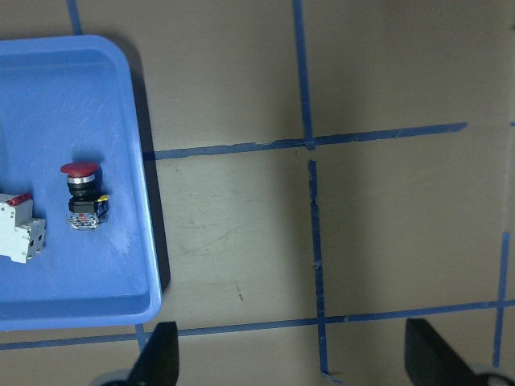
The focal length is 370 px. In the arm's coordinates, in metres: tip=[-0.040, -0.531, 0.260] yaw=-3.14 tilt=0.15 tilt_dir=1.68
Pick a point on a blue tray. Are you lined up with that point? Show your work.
Blue tray: pixel (67, 98)
Going straight down, the gripper lands at: (266, 185)
Error right in the image: about -0.209 m
Error up in the image: about 0.098 m
Image right, in the arm's axes = (cos(yaw), sin(yaw)) = (cos(-3.14), sin(-3.14)) = (-1.000, -0.002)
Image up, in the arm's axes = (-sin(yaw), cos(yaw)) = (0.002, -1.000)
Move = error right * image right + error up * image up = -0.209 * (-1.000, -0.002) + 0.098 * (0.002, -1.000) = (0.209, -0.098) m
Target = tip + move = (-0.040, -0.531) + (0.209, -0.098) = (0.169, -0.629) m
Distance to move = sqrt(0.209^2 + (-0.098)^2) = 0.231 m
Lined up (within 0.02 m)? 0.231 >= 0.02, so no
